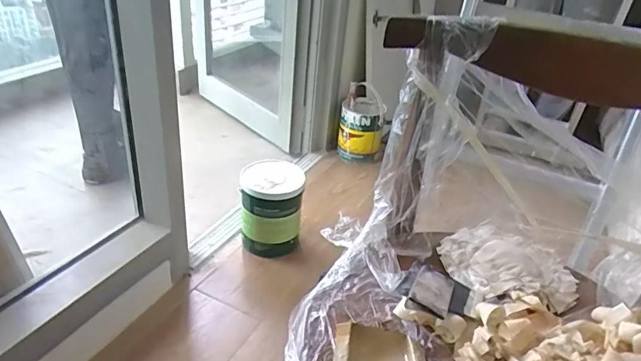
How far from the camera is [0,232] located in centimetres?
97.7

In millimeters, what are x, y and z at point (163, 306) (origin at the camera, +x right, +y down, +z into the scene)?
(-379, 303, 1147)

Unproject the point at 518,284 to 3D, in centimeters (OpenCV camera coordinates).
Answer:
(25.8, 13.6, 62.0)

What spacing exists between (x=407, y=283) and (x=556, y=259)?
0.273m

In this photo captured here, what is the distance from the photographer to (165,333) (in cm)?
109.8

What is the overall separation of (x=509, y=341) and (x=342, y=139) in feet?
4.360

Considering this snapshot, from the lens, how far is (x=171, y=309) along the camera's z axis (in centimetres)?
114.2

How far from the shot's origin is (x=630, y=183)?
127.8cm

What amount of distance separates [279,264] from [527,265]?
0.792 metres

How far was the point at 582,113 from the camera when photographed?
1781mm

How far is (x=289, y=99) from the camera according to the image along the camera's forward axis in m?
1.956

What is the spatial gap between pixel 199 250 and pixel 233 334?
0.322 metres

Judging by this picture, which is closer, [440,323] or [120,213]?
[440,323]

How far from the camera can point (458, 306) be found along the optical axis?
1.937 ft

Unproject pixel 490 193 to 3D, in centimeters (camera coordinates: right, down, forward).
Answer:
(27.6, 2.1, 77.6)

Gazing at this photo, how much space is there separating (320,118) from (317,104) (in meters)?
0.085

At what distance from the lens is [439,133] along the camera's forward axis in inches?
25.53

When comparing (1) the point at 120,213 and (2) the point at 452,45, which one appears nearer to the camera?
(2) the point at 452,45

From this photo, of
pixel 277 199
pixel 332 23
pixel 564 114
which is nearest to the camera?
pixel 277 199

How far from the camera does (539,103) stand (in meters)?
2.147

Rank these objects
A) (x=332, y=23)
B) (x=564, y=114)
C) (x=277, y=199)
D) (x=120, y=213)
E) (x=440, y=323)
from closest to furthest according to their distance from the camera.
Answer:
1. (x=440, y=323)
2. (x=277, y=199)
3. (x=120, y=213)
4. (x=332, y=23)
5. (x=564, y=114)

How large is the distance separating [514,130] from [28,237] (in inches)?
70.01

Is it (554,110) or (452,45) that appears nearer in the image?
(452,45)
